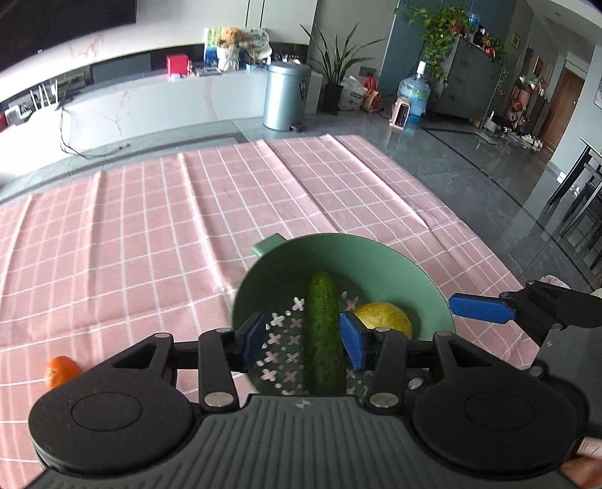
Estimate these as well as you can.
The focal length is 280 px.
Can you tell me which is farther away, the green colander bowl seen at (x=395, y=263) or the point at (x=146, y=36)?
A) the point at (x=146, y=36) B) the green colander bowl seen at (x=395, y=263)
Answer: A
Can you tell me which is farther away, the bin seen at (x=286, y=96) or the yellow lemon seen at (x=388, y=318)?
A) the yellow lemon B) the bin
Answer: B
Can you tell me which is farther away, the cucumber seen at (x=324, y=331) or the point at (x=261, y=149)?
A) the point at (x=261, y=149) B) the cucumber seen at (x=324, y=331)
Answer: A
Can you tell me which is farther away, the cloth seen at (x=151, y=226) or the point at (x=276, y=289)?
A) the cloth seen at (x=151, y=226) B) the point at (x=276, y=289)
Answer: A
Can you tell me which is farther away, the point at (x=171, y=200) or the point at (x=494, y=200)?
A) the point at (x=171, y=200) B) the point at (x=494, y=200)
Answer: B
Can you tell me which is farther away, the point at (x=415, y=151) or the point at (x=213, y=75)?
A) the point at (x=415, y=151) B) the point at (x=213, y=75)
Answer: A
